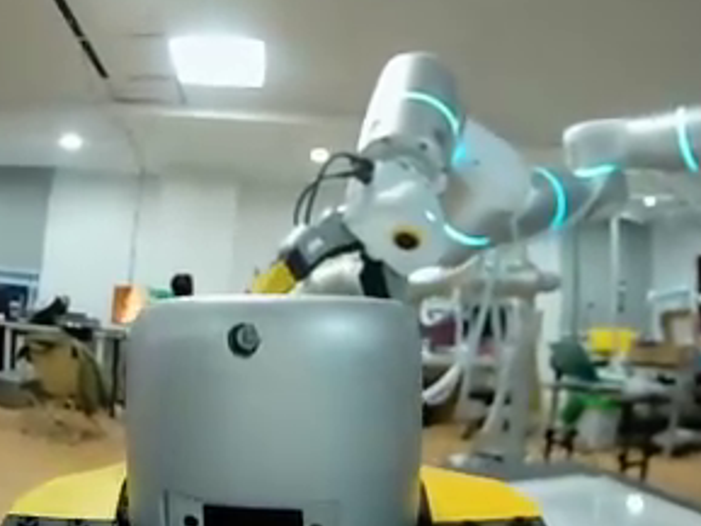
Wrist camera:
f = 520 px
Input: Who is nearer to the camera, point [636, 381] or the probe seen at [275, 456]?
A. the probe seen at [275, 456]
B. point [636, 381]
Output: A
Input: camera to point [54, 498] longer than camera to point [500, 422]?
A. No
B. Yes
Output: A
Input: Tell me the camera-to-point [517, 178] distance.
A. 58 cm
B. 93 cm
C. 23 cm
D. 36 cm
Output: A
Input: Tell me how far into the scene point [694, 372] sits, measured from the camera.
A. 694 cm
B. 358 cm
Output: B
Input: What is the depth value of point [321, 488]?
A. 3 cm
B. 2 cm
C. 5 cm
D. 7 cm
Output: D
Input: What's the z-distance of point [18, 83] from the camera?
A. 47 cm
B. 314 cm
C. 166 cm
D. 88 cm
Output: B
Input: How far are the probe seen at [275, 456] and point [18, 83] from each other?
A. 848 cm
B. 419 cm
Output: B
